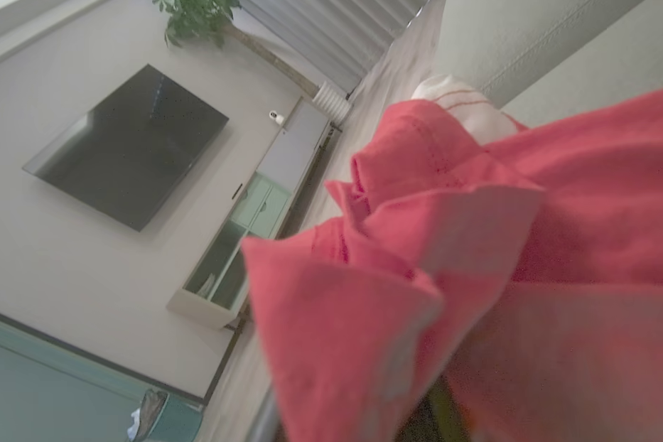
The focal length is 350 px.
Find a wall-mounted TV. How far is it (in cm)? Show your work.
Position in the image: (118, 160)
Edges: (87, 113), (176, 183)
Span in pixels = √((176 - 87)² + (183 - 113)²) = 113 px
True span ≈ 71.8 cm
Depth = focal length · true span / span in pixels = 350 · 71.8 / 113 = 222.4 cm
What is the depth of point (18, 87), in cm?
212.2
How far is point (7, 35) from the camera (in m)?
2.152
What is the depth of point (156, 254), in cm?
224.0
